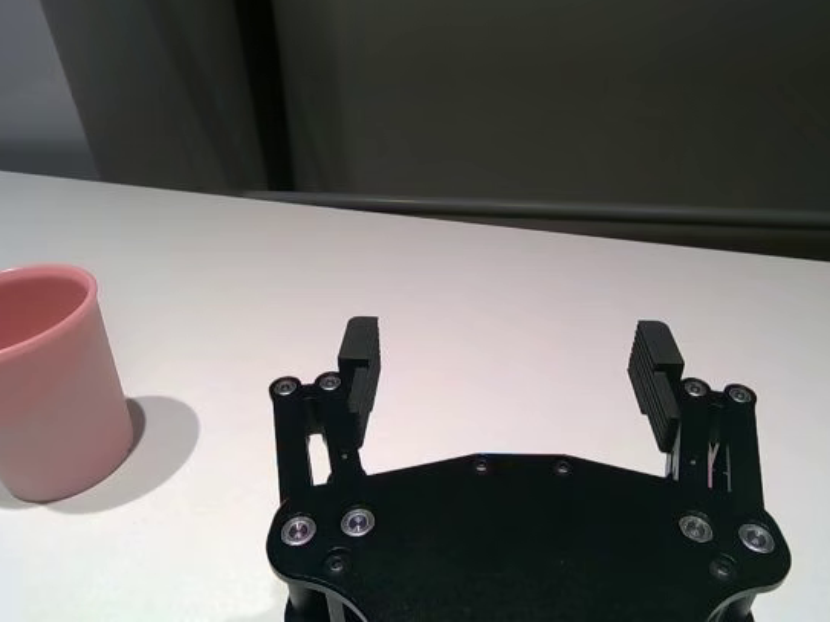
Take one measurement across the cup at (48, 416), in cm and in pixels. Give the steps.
Real size ≈ 10.2 cm
Edges: (9, 269), (70, 496)
Apparent size = √((70 - 9)² + (496 - 269)²) = 235 px
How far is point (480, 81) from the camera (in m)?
0.88
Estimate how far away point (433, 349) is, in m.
0.35
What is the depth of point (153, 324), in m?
0.37
